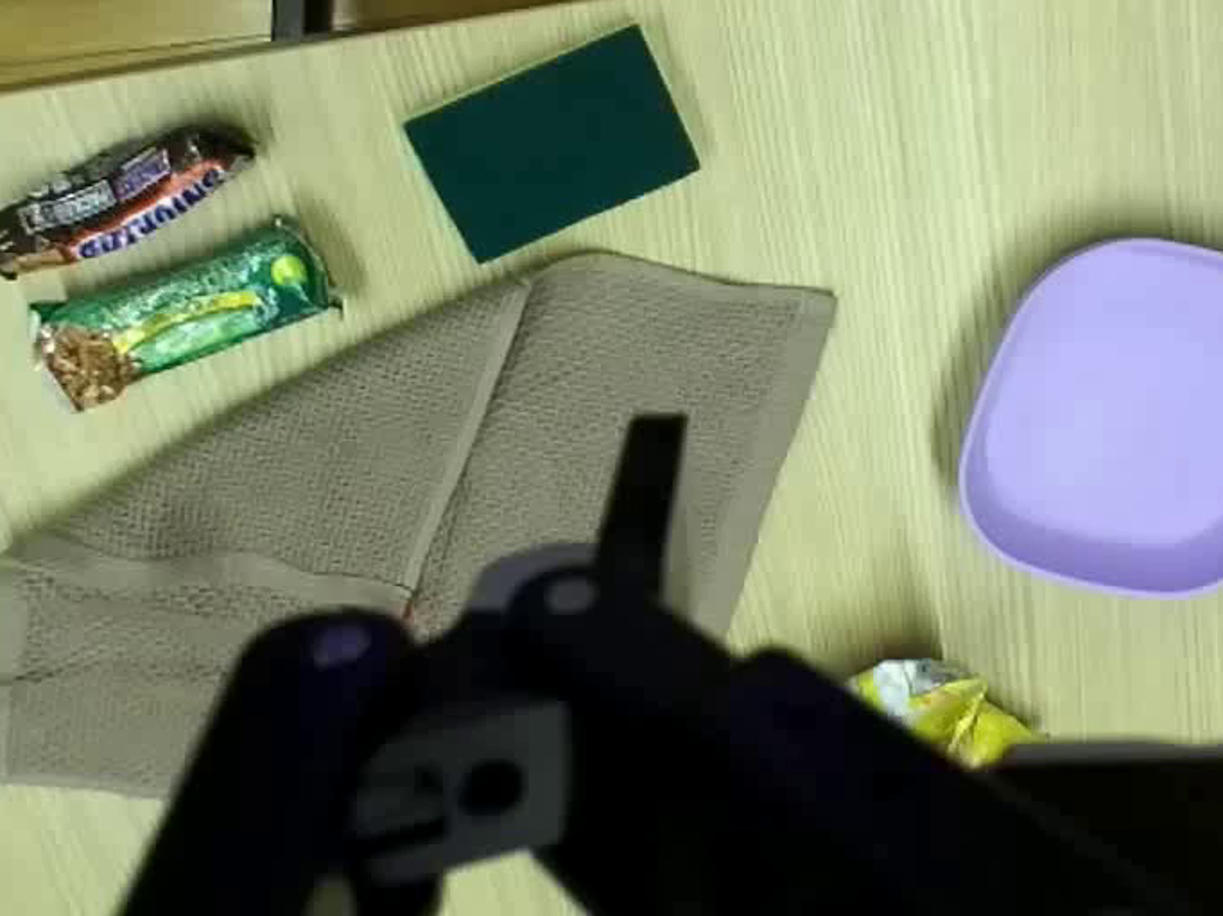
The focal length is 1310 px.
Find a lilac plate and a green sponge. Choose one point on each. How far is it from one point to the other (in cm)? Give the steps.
Lilac plate: pixel (1173, 361), depth ≈ 65.9 cm
Green sponge: pixel (560, 142), depth ≈ 56.7 cm
Difference in the image plane ≈ 30.8 cm
Depth difference = 65.9 - 56.7 = 9.2 cm
Total distance = sqrt(difference in the image plane^2 + depth difference^2) = sqrt(30.8^2 + 9.2^2) = 32.1 cm
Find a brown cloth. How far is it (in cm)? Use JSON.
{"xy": [416, 465], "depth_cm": 62.5}
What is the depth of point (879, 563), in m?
0.685
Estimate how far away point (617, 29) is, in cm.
56.1
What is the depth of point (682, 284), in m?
0.612
